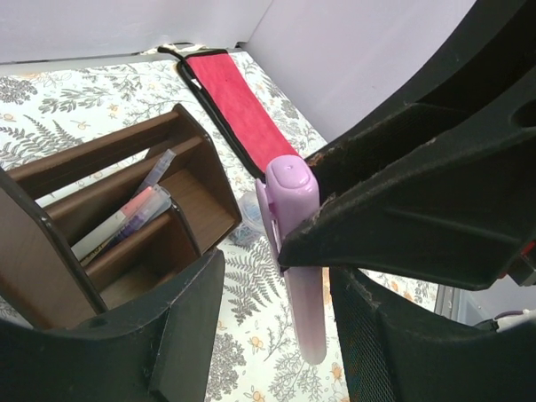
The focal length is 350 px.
Q1. left or right of the jaws: the organiser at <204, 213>
A1. left

Q2. Is the gripper going to be short of the organiser even after moving 20 centimeters in the direction it points?
A2. nope

Q3. Which way is the pink marker at <288, 199> from the fingertips, left or right, and how far?
A3. right 0.5 centimeters

Q4. Tell me how far into the scene the pink marker at <288, 199> sits, measured from the camera.
A4. around 10.5 centimeters

